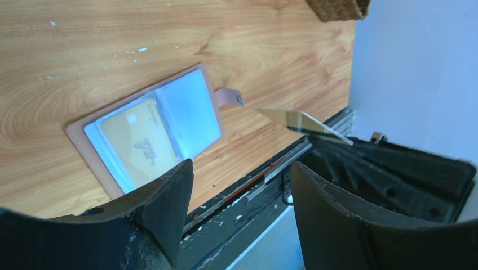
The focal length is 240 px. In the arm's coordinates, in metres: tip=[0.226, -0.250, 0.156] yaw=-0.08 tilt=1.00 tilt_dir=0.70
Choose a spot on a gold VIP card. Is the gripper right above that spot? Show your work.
Gold VIP card: at (133, 130)
Spot straight below the gripper: (136, 130)
Gap right in the image ≈ -0.003 m
Gap up in the image ≈ 0.000 m
Image right, in the arm's axes = (cos(yaw), sin(yaw)) = (cos(-0.08), sin(-0.08)) = (0.997, -0.080)
Image up, in the arm's axes = (-sin(yaw), cos(yaw)) = (0.080, 0.997)
Move = gap right × image right + gap up × image up = -0.003 × (0.997, -0.080) + 0.000 × (0.080, 0.997) = (-0.003, 0.000) m
New position = tip + move = (0.226, -0.250) + (-0.003, 0.000) = (0.223, -0.250) m
Length of the move = √((-0.003)² + 0.000²) = 0.003 m
Lined up (within 0.02 m)? 0.003 < 0.02, so yes
